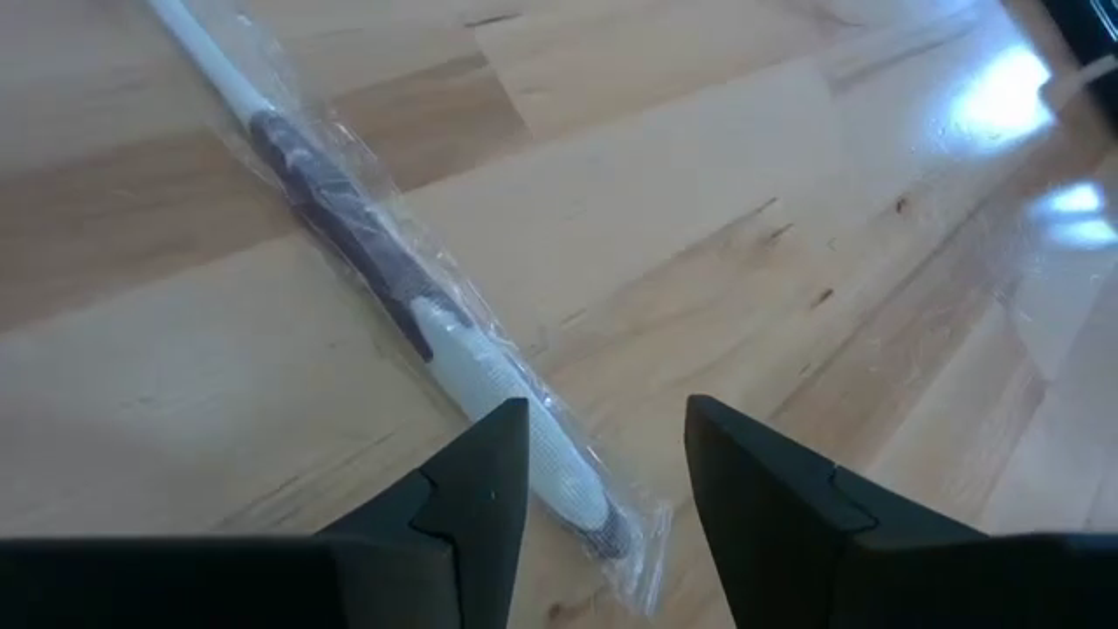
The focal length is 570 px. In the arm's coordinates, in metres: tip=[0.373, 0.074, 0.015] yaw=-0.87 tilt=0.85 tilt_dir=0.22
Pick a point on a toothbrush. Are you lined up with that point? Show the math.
Toothbrush: at (472, 367)
Where the gripper would land if it went straight down: (572, 433)
Gap right in the image ≈ -0.024 m
Gap up in the image ≈ 0.011 m
Image right, in the arm's axes = (cos(yaw), sin(yaw)) = (cos(-0.87), sin(-0.87)) = (0.645, -0.764)
Image up, in the arm's axes = (-sin(yaw), cos(yaw)) = (0.764, 0.645)
Move = gap right * image right + gap up * image up = -0.024 * (0.645, -0.764) + 0.011 * (0.764, 0.645) = (-0.007, 0.025) m
Goal = tip + move = (0.373, 0.074) + (-0.007, 0.025) = (0.366, 0.099) m
Length of the move = sqrt((-0.007)^2 + 0.025^2) = 0.026 m
Lined up (within 0.02 m)? 0.026 >= 0.02, so no
